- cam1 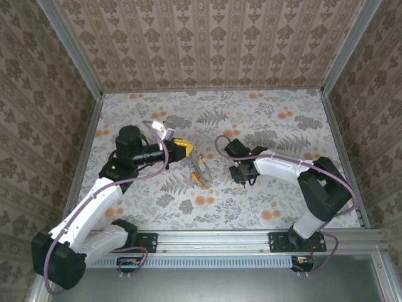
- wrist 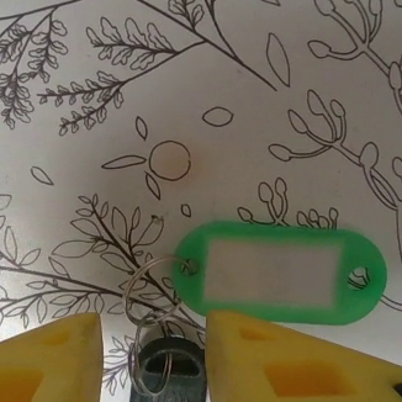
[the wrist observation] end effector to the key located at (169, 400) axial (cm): 0.8
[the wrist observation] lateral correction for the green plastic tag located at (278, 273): right
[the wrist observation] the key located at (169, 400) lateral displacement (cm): 0.4 right
